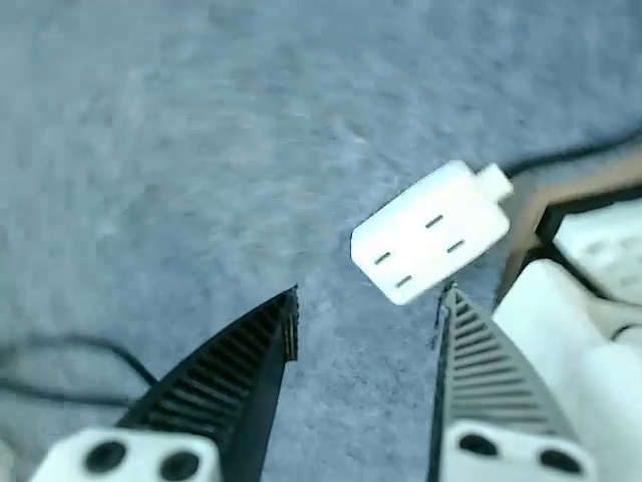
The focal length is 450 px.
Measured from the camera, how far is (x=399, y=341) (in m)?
0.202

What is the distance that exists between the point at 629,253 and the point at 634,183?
0.084ft

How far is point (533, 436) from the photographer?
75 mm

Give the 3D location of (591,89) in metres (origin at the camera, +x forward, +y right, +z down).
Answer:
(0.149, 0.089, -0.050)

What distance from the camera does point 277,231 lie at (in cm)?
18.3

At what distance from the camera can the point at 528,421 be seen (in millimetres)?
81

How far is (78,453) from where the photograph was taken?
0.072m

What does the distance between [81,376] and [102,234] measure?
84 mm

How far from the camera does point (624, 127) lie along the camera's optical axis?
15.2 centimetres

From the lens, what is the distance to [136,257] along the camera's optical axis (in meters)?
0.195

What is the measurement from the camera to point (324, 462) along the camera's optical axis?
0.239 m

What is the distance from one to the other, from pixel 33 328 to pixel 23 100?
0.358 ft

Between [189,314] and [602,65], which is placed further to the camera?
[189,314]

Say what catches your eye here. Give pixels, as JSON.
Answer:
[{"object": "white outlet socket", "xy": [432, 232]}]

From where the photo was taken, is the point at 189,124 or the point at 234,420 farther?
the point at 189,124

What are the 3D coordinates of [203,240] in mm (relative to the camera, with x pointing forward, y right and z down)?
(188, -48, -1)

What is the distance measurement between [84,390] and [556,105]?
0.809ft

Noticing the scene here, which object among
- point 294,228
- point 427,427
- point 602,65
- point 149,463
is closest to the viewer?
point 149,463
